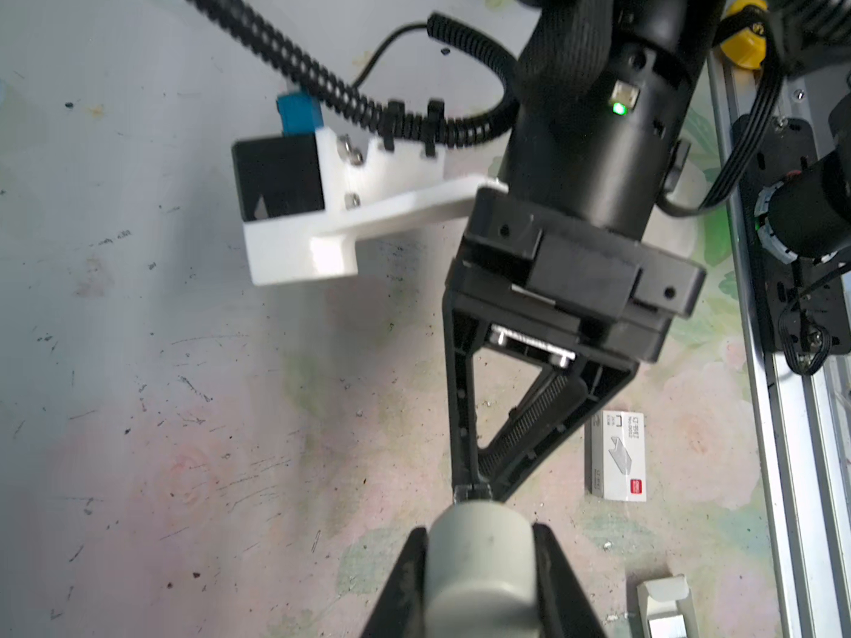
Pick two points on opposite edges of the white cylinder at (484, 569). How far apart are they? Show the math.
Real size ≈ 2.1 cm
Opposite edges: (425, 569), (535, 569)
Size in pixels = 535 − 425 = 110 px
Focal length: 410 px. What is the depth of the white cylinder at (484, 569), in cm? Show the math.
Depth = focal length × real size / size in pixels = 410 × 2.1 / 110 = 7.8 cm
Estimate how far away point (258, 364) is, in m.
0.29
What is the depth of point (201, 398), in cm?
27.9
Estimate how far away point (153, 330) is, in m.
0.29
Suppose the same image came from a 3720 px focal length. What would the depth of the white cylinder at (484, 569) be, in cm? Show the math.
Depth = focal length × real size / size in pixels = 3720 × 2.1 / 110 = 71.0 cm
